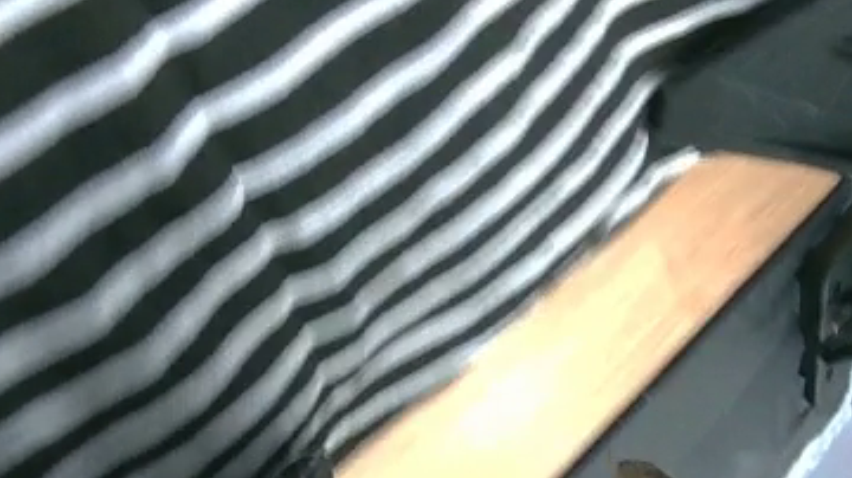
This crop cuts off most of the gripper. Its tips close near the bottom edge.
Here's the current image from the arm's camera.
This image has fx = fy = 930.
Query: how far do the fingers have to go forward to get to the striped cloth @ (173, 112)
In cm, please.
Result: ~1.5 centimeters
Query: Sideways adjustment for the striped cloth? In cm, please.
Result: 3.6 centimeters to the left
